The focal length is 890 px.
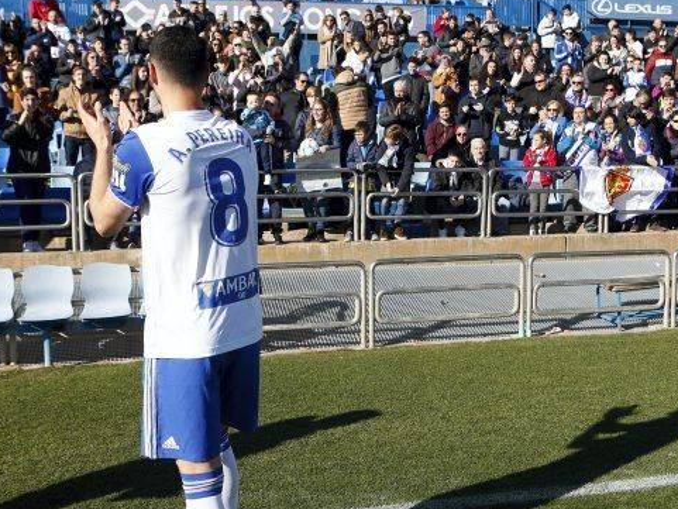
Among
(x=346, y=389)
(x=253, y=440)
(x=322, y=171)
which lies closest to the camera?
(x=253, y=440)

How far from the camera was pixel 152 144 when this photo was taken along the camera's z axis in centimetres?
324

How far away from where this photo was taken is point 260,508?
466 cm

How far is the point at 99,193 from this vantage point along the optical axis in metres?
3.26

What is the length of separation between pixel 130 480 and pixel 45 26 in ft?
38.7

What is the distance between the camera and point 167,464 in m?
5.25

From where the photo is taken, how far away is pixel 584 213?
1169cm

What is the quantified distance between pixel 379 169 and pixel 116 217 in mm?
8352

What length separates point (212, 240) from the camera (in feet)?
11.1

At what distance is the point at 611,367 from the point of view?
7.23 meters

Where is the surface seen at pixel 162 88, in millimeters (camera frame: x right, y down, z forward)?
(-664, -627, 3330)

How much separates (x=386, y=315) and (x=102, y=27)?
29.2ft

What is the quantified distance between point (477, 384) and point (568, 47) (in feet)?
40.6

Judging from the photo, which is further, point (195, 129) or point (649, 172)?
point (649, 172)

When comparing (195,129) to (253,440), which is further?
(253,440)

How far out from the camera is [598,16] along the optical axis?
21765 mm

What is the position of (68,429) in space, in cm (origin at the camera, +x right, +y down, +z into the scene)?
(-176, 114, 588)

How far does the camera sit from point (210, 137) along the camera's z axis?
333 cm

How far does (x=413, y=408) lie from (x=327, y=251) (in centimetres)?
511

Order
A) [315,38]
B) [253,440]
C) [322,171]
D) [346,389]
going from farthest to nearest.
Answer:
[315,38] > [322,171] > [346,389] > [253,440]

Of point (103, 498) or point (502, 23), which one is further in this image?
point (502, 23)

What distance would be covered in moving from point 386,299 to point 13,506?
17.1ft

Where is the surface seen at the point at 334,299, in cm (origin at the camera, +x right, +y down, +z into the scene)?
(-4, 43, 864)
